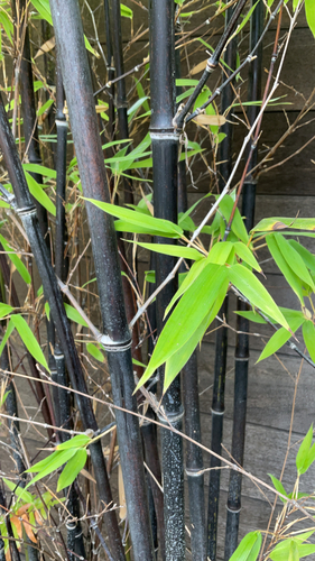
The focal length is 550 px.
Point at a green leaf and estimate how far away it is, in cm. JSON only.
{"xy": [186, 316], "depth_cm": 48.4}
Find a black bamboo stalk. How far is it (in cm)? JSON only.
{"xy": [193, 401], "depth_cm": 76.4}
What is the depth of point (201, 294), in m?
0.492
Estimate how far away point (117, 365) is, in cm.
57.4
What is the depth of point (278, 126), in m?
1.030
